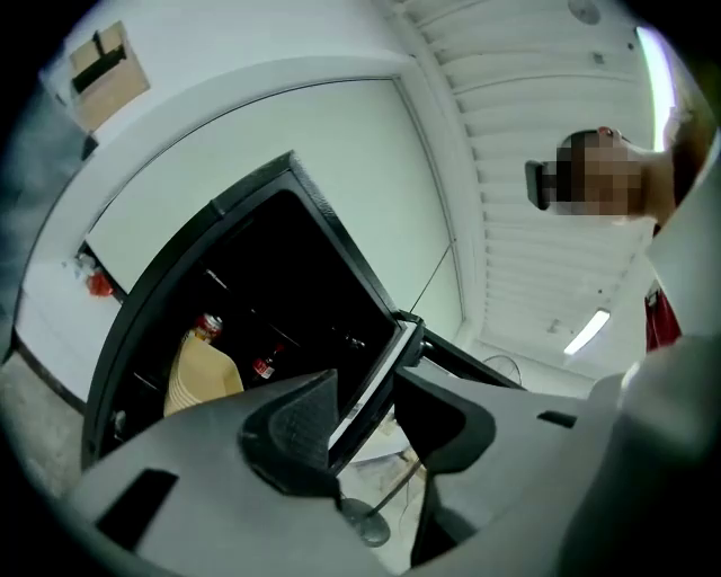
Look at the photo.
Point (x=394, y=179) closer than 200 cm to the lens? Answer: yes
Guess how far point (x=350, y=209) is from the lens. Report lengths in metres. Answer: 0.948 m
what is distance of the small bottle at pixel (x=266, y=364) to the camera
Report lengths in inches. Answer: 14.8 in
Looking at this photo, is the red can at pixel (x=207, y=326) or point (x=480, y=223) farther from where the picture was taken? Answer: point (x=480, y=223)
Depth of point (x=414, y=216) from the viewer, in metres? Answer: 1.366 m
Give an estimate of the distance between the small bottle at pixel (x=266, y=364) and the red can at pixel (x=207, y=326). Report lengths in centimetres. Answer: 16.9 cm
